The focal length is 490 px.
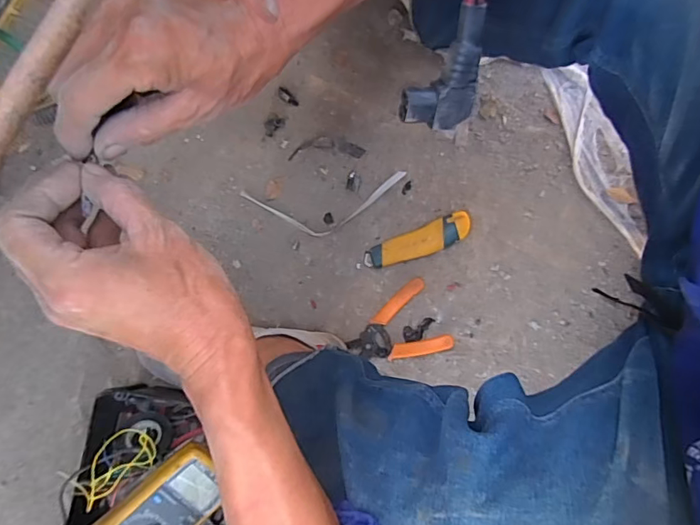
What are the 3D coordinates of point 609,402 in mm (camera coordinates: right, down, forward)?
(187, 101, 336)

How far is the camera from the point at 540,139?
0.678 meters

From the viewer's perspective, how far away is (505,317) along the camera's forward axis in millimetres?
656

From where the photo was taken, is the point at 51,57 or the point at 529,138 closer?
the point at 51,57

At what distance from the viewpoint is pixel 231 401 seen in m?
0.279

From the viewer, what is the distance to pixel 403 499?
27.7cm

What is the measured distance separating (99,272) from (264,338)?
0.380 metres

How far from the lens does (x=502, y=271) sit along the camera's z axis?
663 millimetres

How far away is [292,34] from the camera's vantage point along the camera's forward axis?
294mm

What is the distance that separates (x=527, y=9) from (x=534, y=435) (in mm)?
347

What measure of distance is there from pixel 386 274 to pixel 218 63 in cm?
45.4

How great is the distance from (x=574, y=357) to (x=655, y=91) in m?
0.398

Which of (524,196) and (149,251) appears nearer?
(149,251)

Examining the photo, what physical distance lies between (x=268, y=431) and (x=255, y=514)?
41mm

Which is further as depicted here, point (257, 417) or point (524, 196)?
point (524, 196)

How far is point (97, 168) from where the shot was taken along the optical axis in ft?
0.979

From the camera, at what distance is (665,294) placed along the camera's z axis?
46.1 centimetres

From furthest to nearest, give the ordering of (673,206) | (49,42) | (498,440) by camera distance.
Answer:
(673,206), (498,440), (49,42)

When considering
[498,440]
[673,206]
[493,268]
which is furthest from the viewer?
[493,268]

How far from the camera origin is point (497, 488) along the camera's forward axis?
24.8 centimetres

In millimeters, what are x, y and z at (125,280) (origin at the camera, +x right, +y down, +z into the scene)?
(-113, 9, 264)

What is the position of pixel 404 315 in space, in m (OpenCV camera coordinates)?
(0.079, 0.074, 0.683)

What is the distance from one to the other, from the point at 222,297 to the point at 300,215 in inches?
17.24
